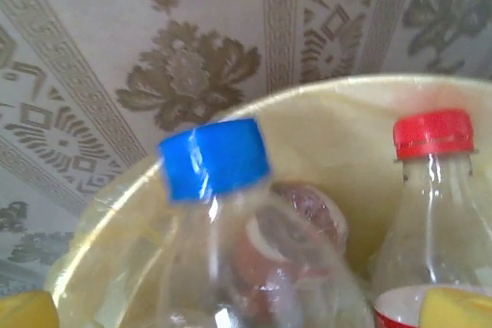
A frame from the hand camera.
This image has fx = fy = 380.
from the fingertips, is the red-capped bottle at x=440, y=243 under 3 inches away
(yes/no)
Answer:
no
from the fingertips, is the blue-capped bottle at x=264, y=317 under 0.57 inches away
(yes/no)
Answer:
no
